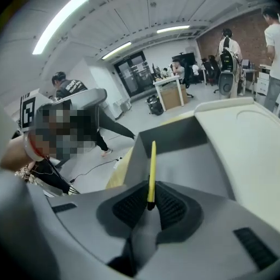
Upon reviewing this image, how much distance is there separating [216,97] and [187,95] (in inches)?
36.13

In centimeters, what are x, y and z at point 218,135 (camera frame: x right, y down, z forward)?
(9.6, -0.6, 7.5)

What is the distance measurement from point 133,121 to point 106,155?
1.294 m

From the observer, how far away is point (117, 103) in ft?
12.268

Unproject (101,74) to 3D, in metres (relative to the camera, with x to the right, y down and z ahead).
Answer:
(-1.759, -2.787, 2.965)

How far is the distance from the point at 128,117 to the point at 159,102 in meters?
1.456

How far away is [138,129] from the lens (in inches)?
83.06

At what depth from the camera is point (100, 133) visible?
334.8 centimetres

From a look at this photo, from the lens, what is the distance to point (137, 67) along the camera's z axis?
404.8cm

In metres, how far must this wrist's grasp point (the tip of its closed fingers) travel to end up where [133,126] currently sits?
2.311

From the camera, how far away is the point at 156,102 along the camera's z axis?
6.834 ft

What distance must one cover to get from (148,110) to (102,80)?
2.463 meters

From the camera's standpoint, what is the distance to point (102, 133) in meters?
3.250

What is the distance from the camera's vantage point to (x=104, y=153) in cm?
204.9

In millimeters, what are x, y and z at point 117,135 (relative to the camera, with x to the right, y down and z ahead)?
(-643, -118, 2400)

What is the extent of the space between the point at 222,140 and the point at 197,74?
201.12 inches

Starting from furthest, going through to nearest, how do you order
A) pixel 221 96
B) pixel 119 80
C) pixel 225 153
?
pixel 119 80 > pixel 221 96 > pixel 225 153

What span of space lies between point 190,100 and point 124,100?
312.8 cm

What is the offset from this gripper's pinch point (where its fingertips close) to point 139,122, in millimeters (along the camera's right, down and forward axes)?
(-41, -574, 2296)

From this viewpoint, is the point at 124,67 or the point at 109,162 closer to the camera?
the point at 109,162

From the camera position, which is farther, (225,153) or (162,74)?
(162,74)

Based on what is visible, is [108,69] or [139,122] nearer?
[139,122]

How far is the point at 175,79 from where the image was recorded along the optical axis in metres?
1.529

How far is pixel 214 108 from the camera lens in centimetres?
10.5

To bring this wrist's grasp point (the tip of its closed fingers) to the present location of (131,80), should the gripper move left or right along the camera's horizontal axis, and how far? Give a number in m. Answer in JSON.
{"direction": "left", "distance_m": 0.651}

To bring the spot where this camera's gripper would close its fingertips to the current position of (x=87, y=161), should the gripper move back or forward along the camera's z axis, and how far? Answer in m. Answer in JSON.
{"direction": "forward", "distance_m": 2.143}

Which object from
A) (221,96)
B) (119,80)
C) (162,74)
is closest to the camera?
(221,96)
